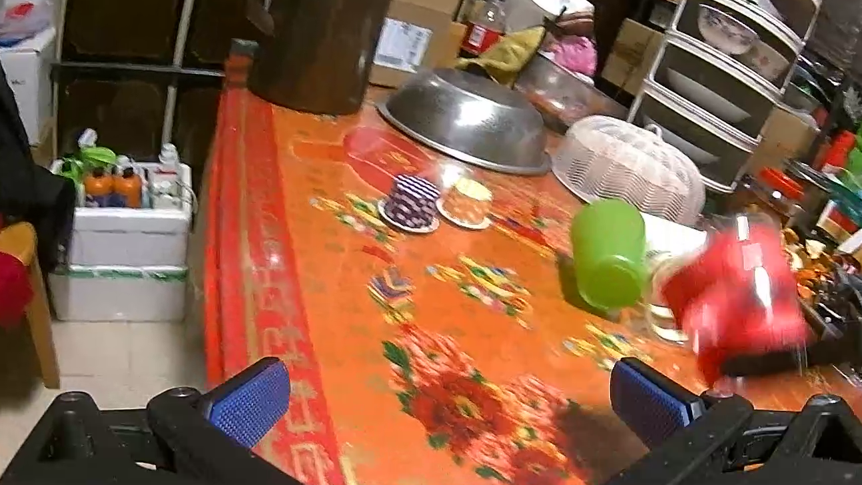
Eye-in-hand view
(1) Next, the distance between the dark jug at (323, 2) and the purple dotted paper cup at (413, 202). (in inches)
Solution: about 11.4in
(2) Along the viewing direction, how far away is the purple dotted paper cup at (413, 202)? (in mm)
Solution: about 399mm
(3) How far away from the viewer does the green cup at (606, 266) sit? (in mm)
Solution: about 378mm
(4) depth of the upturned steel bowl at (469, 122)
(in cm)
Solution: about 60.4cm
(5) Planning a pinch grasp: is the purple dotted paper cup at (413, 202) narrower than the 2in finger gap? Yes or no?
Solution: yes
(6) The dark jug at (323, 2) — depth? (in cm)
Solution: about 50.6cm
